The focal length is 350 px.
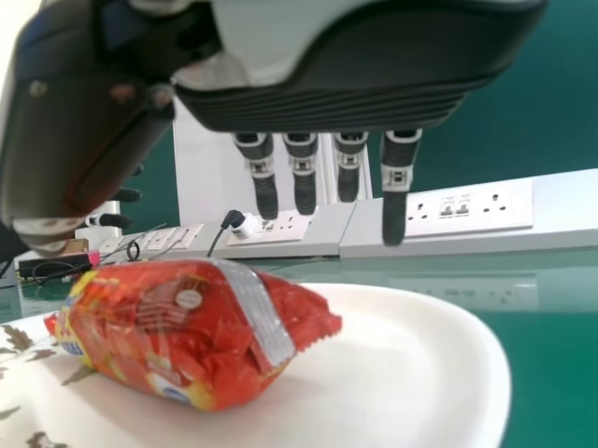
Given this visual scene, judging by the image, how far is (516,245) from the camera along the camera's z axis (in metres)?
0.366

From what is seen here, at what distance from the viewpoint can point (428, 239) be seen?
43.7 centimetres

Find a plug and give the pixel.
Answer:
(246, 225)
